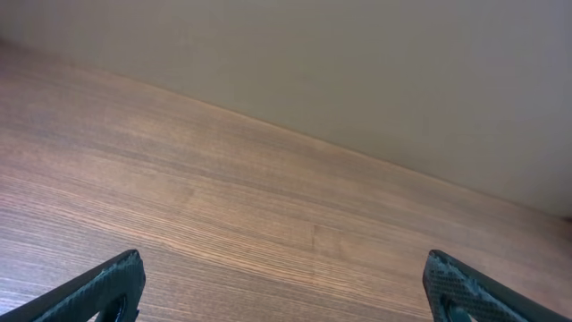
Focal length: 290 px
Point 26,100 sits 40.3 centimeters from the camera.
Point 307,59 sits 53.1 centimeters from the camera.
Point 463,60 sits 51.2 centimeters from the camera.
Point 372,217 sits 44.5 centimeters from the camera.
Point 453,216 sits 53.6 centimeters from the camera.
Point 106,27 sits 51.8 centimeters from the camera.
